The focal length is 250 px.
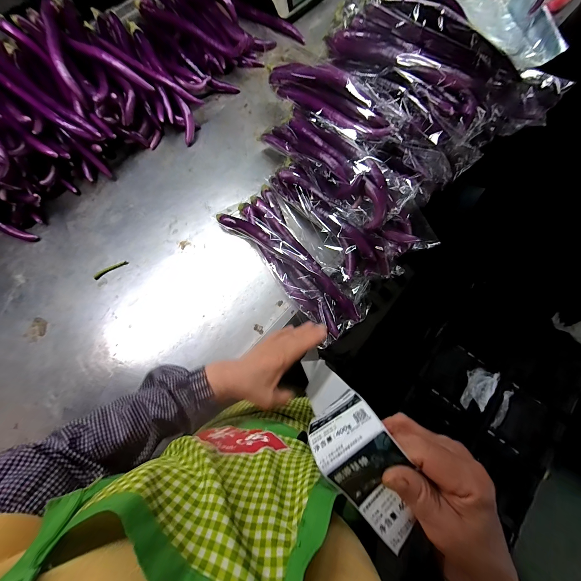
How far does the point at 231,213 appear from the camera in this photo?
63.2 cm

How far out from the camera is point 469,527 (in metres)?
0.180

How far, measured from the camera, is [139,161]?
0.694 m

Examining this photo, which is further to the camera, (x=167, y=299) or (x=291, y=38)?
(x=291, y=38)

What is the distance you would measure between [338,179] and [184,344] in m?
0.480

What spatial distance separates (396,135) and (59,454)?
715mm

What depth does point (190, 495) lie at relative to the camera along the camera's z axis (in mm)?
205

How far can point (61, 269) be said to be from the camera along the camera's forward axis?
0.594 meters

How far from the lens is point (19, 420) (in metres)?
0.511

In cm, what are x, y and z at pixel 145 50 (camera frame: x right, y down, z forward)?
(-37.6, -62.3, 65.5)

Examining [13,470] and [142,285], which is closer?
[13,470]

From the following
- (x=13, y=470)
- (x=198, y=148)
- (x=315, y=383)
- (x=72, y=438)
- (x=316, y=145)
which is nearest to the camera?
(x=13, y=470)

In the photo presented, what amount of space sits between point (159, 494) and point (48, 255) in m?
0.677

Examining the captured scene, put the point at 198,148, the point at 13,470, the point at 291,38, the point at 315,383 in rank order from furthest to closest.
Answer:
1. the point at 291,38
2. the point at 198,148
3. the point at 315,383
4. the point at 13,470

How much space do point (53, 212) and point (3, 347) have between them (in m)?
0.339

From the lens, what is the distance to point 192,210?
0.635 meters

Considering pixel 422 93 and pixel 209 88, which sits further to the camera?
pixel 209 88

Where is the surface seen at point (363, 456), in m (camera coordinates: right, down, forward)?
(0.056, 0.128, 0.196)

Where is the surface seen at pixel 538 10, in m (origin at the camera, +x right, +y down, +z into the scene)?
(0.734, -0.829, 0.746)

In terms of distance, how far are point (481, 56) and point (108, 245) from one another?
33.84 inches

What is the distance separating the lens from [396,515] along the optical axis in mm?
200

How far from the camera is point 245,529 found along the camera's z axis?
0.189 m

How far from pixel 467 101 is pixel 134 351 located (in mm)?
820
